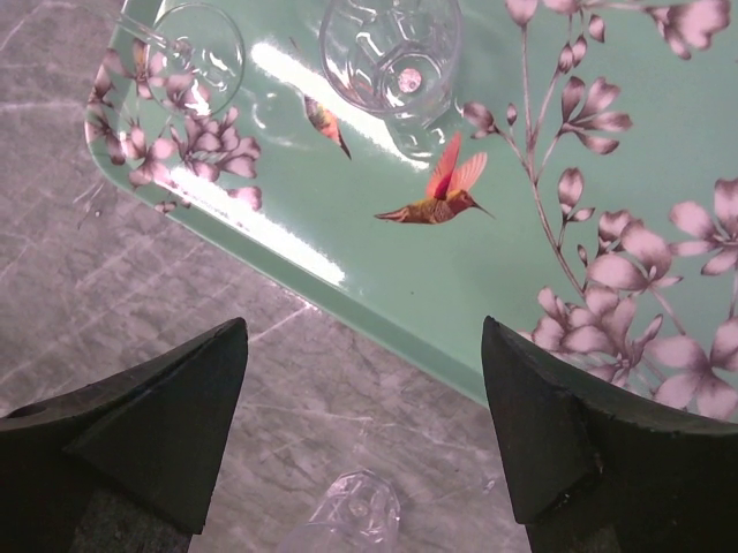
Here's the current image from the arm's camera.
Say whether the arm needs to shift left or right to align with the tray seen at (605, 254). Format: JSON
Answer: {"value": "right"}
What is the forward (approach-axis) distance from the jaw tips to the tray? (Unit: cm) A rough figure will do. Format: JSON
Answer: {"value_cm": 9}
